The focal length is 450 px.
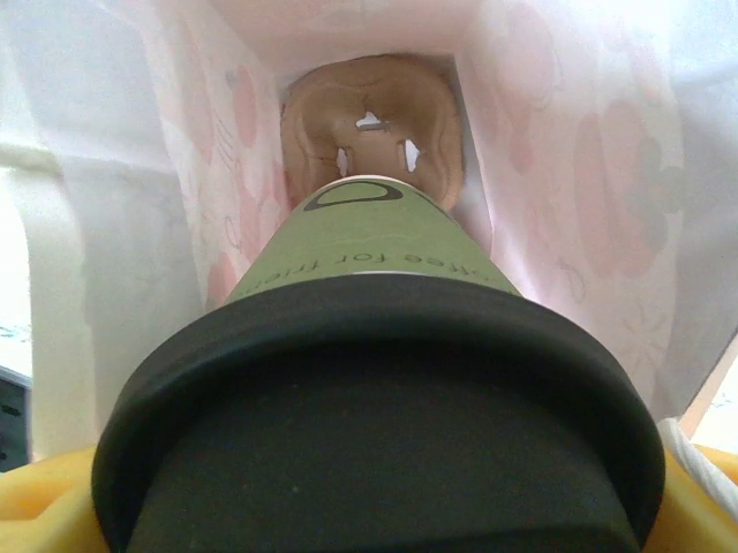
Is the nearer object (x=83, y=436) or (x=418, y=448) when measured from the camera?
(x=418, y=448)

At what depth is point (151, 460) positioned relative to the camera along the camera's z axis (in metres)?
0.064

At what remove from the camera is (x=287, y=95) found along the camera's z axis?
0.884 ft

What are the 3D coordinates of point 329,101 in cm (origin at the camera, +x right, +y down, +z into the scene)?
(-2.7, -10.9, 28.0)

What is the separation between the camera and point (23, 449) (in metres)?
0.363

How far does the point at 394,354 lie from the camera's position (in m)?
0.057

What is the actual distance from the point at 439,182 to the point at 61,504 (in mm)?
261

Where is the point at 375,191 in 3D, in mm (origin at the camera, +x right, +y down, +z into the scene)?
(1, -22, 119)

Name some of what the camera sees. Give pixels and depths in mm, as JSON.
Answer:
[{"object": "takeout coffee", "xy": [356, 241], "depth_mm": 79}, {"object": "brown pulp tray", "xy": [369, 110], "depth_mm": 289}]

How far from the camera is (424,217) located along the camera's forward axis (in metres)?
0.099

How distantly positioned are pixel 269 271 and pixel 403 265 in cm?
2.4

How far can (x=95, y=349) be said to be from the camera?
98 millimetres

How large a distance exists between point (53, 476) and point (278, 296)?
1.88 inches

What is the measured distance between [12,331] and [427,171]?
0.346 meters

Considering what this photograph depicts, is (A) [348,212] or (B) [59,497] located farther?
(A) [348,212]

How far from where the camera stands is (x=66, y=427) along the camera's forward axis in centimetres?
8.8

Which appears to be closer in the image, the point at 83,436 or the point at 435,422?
the point at 435,422

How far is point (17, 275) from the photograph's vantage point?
347mm
